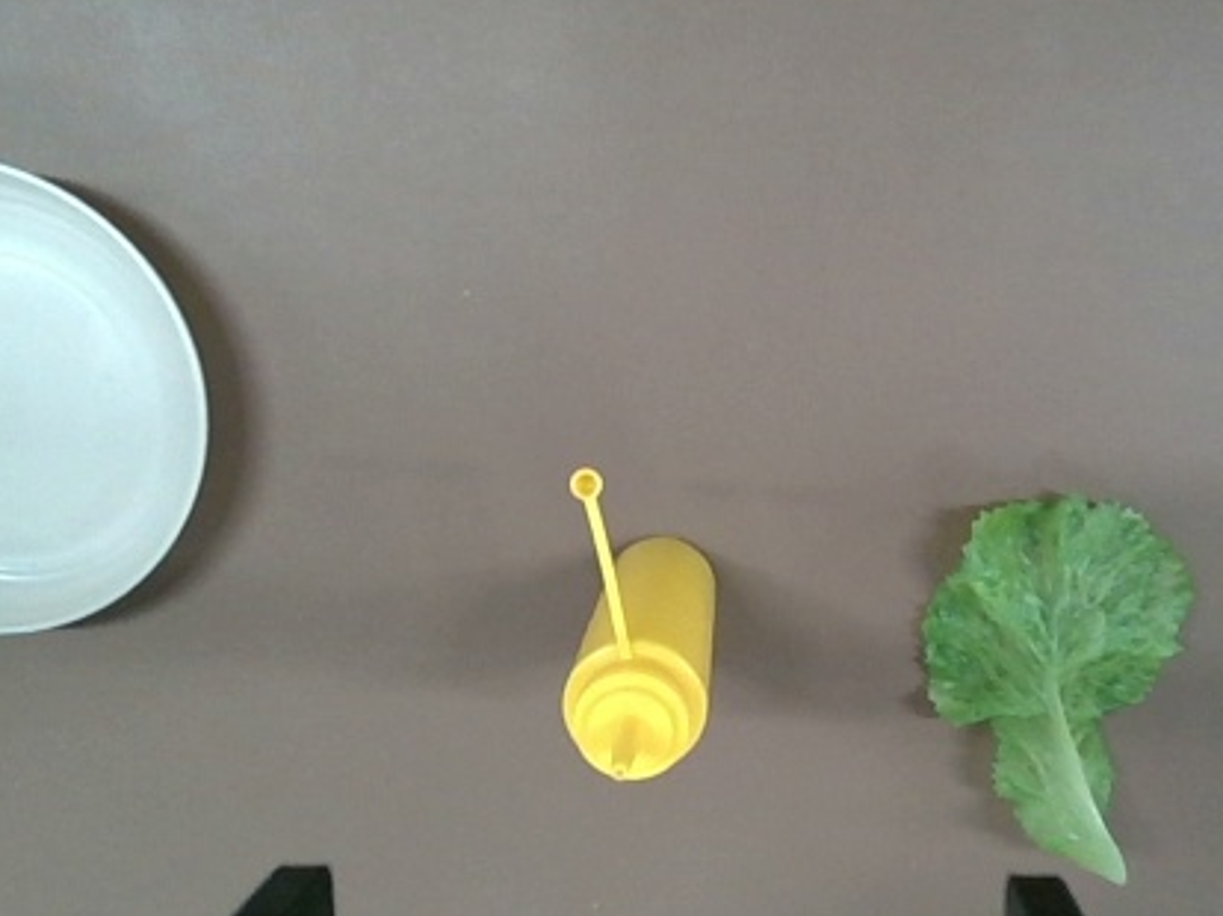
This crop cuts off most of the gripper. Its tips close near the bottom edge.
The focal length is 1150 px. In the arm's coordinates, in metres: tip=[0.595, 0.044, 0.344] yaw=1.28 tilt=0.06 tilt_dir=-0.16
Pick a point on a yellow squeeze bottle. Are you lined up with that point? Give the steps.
Yellow squeeze bottle: at (645, 657)
Where the gripper would land: (716, 483)
Error right in the image ~ -0.023 m
Error up in the image ~ -0.033 m
Image right, in the arm's axes = (cos(yaw), sin(yaw)) = (cos(1.28), sin(1.28)) = (0.287, 0.958)
Image up, in the arm's axes = (-sin(yaw), cos(yaw)) = (-0.958, 0.287)
Move = error right * image right + error up * image up = -0.023 * (0.287, 0.958) + (-0.033) * (-0.958, 0.287) = (0.025, -0.032) m
Goal = tip + move = (0.595, 0.044) + (0.025, -0.032) = (0.620, 0.012) m
Length of the move = sqrt(0.025**2 + (-0.032)**2) = 0.041 m
Lined up (within 0.02 m)? 0.041 >= 0.02, so no
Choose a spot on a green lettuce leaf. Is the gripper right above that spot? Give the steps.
Green lettuce leaf: at (1053, 627)
Where the gripper would land: (716, 483)
Error right in the image ~ 0.145 m
Error up in the image ~ -0.064 m
Image right, in the arm's axes = (cos(yaw), sin(yaw)) = (cos(1.28), sin(1.28)) = (0.287, 0.958)
Image up, in the arm's axes = (-sin(yaw), cos(yaw)) = (-0.958, 0.287)
Move = error right * image right + error up * image up = 0.145 * (0.287, 0.958) + (-0.064) * (-0.958, 0.287) = (0.103, 0.121) m
Goal = tip + move = (0.595, 0.044) + (0.103, 0.121) = (0.698, 0.165) m
Length of the move = sqrt(0.103**2 + 0.121**2) = 0.159 m
Lined up (within 0.02 m)? 0.159 >= 0.02, so no
